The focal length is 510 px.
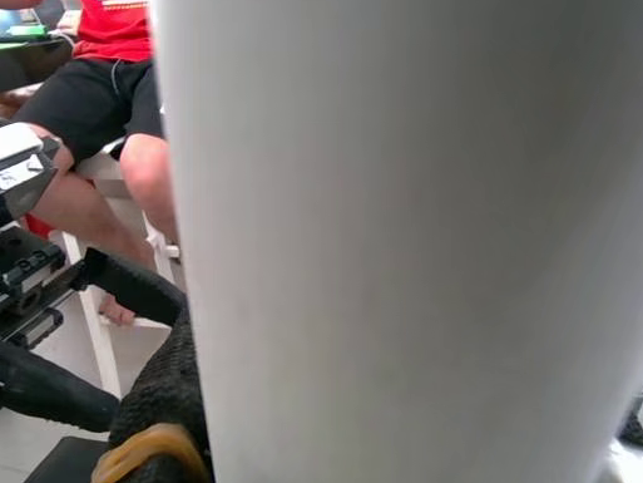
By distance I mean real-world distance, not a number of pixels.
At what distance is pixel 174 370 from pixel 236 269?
2.8cm

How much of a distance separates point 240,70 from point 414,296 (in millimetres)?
25

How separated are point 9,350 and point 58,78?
84.5 centimetres

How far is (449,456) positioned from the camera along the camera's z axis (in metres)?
0.054

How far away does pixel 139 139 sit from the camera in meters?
0.864

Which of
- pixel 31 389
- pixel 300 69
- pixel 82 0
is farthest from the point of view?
pixel 82 0

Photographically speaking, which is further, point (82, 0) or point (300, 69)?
point (82, 0)

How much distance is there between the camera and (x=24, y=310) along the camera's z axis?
0.225 metres

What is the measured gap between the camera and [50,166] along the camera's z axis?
221 millimetres

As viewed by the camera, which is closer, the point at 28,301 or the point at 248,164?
the point at 248,164

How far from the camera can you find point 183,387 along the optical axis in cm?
6.7

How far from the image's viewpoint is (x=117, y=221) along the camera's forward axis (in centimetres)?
99.7

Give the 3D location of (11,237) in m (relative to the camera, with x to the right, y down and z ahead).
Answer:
(-0.146, -0.002, 0.231)

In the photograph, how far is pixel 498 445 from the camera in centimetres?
5.4

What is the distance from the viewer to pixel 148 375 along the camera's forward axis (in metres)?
0.070

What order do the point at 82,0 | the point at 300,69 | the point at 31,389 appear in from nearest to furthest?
the point at 300,69
the point at 31,389
the point at 82,0

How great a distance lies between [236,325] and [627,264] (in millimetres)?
37

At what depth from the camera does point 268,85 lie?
0.131ft

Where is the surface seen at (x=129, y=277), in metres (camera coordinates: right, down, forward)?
(-0.101, 0.019, 0.260)

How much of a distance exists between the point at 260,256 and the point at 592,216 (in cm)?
2.9

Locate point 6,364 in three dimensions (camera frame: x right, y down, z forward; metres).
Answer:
(-0.128, 0.050, 0.199)

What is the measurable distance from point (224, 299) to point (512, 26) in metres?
0.035

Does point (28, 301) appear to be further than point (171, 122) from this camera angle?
Yes
